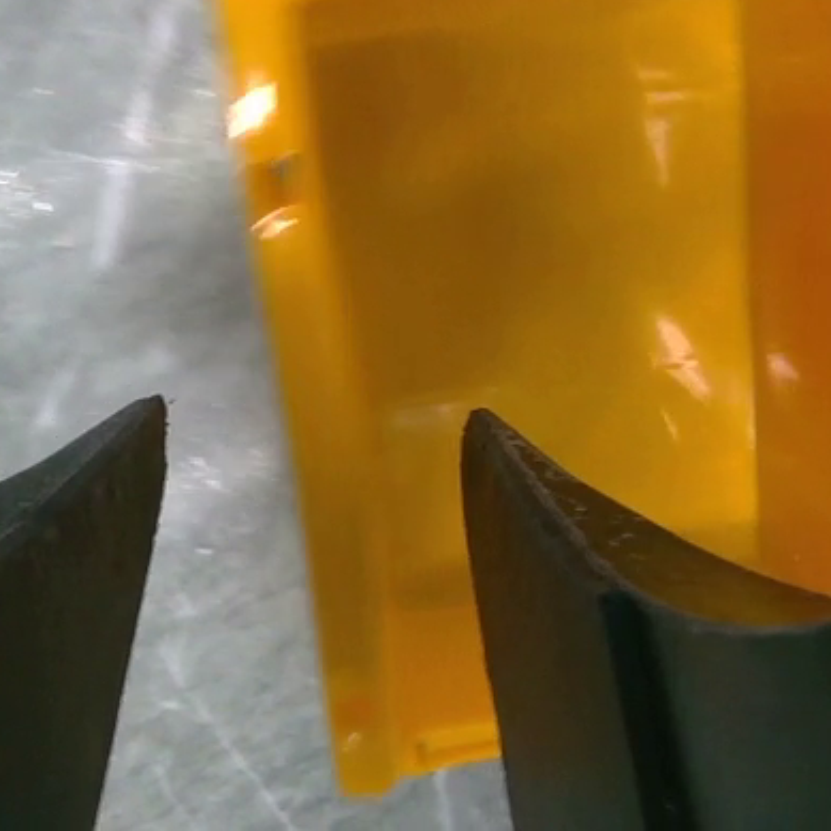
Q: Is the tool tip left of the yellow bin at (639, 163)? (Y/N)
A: Y
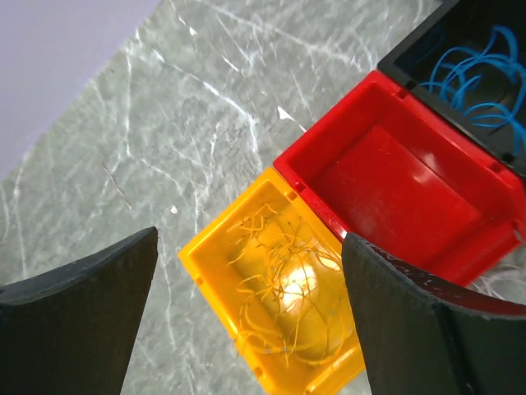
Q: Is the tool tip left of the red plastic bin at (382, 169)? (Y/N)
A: Y
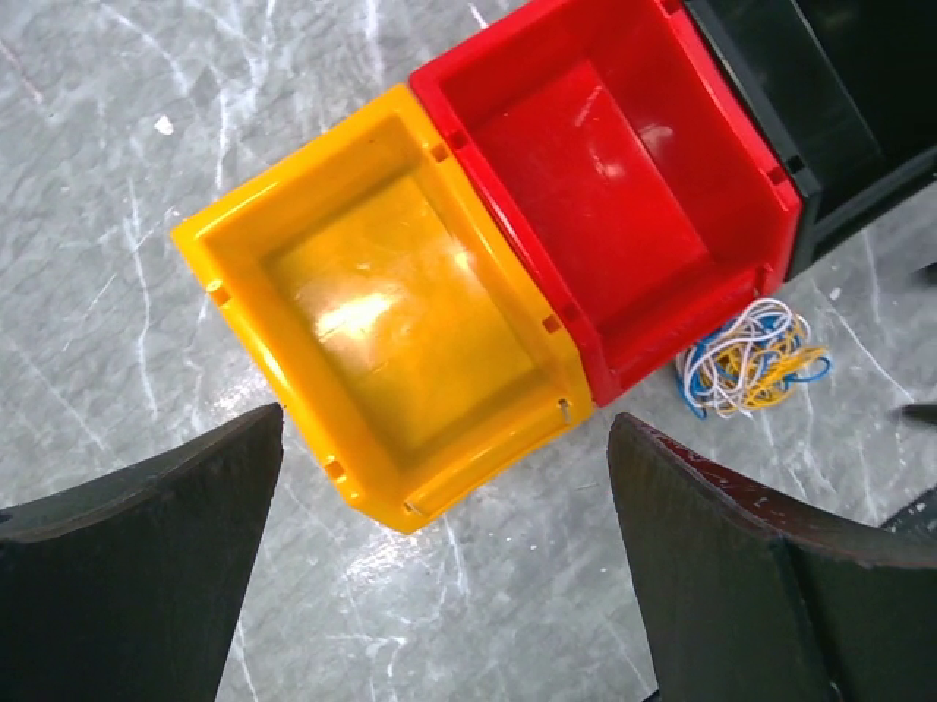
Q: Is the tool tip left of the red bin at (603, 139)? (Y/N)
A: Y
